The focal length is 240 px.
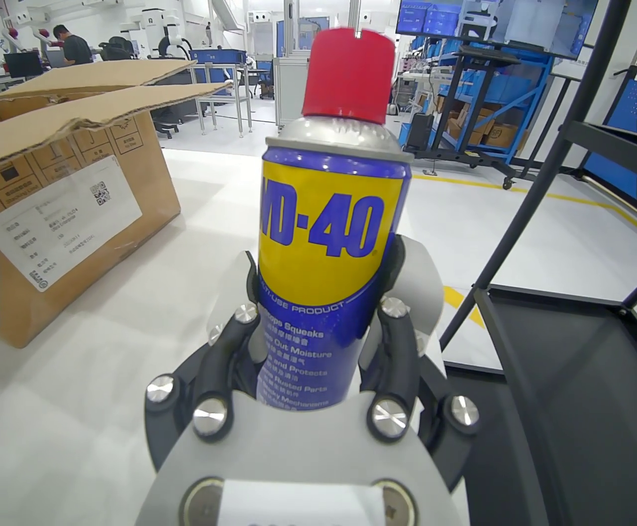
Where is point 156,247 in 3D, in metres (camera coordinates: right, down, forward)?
(-0.192, -0.010, 0.295)

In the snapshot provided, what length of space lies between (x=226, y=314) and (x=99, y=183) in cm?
24.6

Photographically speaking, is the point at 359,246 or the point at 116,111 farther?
the point at 116,111

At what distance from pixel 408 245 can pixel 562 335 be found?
0.612 meters

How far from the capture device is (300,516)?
1.60 inches

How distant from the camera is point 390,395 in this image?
6.0cm

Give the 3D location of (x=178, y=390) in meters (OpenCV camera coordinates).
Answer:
(-0.039, 0.040, 0.069)

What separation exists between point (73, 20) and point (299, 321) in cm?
664.7

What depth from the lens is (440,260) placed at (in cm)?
126.5

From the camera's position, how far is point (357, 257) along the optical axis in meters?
0.089

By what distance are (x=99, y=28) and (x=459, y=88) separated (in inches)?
228.76

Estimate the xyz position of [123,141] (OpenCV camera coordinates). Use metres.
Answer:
(-0.197, -0.121, 0.242)

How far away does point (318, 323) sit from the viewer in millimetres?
98

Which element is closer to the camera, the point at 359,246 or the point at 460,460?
the point at 460,460

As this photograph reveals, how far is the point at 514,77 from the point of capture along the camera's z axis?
1930 mm

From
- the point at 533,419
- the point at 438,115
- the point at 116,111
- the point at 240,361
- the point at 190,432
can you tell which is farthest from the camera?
the point at 438,115

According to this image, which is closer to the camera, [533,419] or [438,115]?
[533,419]

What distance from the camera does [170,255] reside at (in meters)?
0.284

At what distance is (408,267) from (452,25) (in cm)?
256.0

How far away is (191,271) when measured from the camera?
265mm

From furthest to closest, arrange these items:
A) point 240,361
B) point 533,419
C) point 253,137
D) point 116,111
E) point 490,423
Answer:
point 253,137, point 490,423, point 533,419, point 116,111, point 240,361

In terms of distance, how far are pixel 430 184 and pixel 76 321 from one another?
90.89 inches

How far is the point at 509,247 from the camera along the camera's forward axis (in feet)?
1.511
